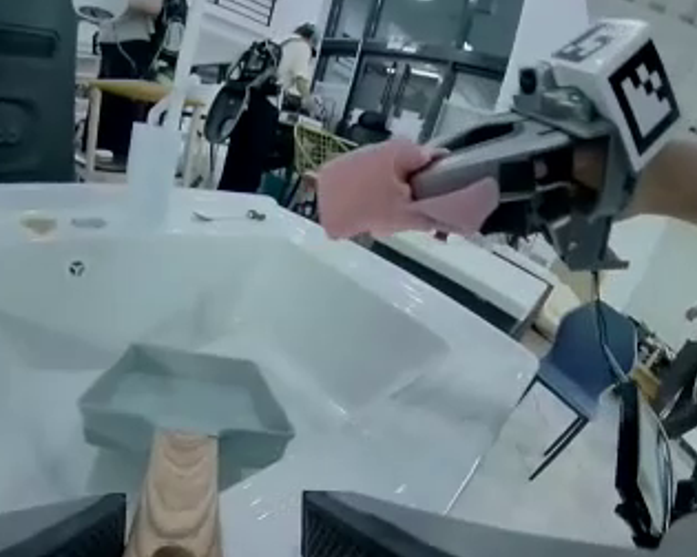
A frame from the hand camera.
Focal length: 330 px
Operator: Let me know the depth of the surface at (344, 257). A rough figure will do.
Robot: Roughly 47 centimeters.
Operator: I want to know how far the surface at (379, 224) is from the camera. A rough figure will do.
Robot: Its depth is about 24 centimeters.
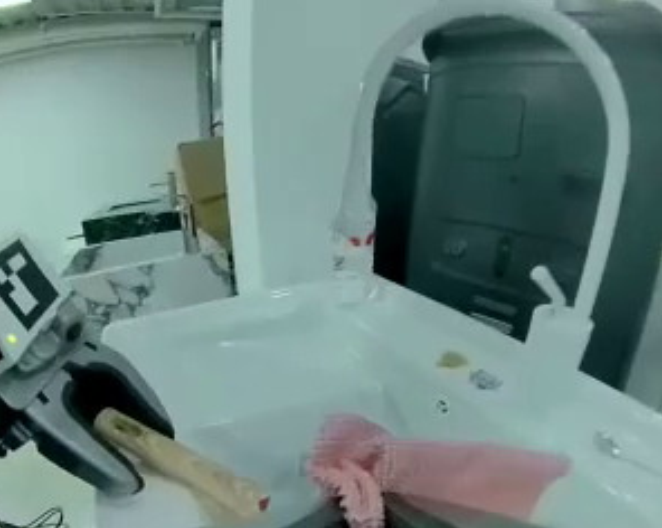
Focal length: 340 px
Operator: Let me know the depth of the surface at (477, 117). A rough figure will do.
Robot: Roughly 64 centimeters.
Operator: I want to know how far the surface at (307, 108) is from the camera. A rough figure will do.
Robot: Its depth is about 60 centimeters.
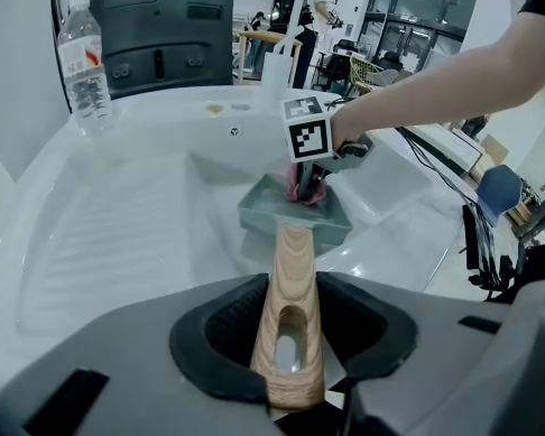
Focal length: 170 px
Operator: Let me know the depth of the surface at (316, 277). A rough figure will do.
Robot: Roughly 10 centimeters.
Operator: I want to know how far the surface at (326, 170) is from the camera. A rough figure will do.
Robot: Its depth is about 28 centimeters.
